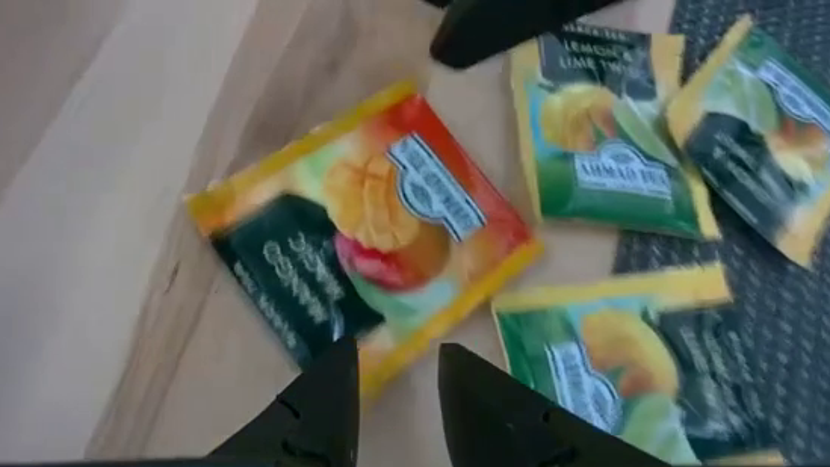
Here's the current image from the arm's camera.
<question>Across and up/down, how far is the orange mango sachet from where the TCP is pointing? I need it in centimetres. Leave out the unit. Use signs: + is right and up.</question>
<answer>(-0.9, 2.0)</answer>
<question>how far forward along the tool axis is the orange mango sachet relative to the finger tips
I need it in centimetres. Leave out the unit.</question>
<answer>2.8</answer>
